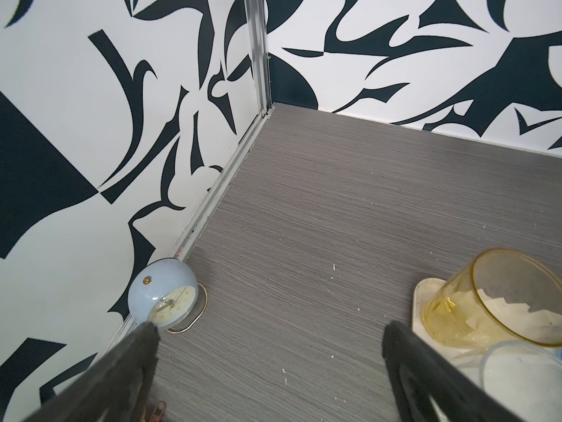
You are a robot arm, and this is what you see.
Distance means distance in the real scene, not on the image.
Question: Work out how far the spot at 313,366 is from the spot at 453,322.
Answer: 174 mm

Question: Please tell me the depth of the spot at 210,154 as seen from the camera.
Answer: 498 mm

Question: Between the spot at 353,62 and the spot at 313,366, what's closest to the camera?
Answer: the spot at 313,366

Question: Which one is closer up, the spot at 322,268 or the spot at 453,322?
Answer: the spot at 453,322

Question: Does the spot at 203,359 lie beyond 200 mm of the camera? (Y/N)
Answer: Y

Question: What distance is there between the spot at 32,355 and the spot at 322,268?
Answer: 394 mm

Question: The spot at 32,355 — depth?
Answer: 267 mm

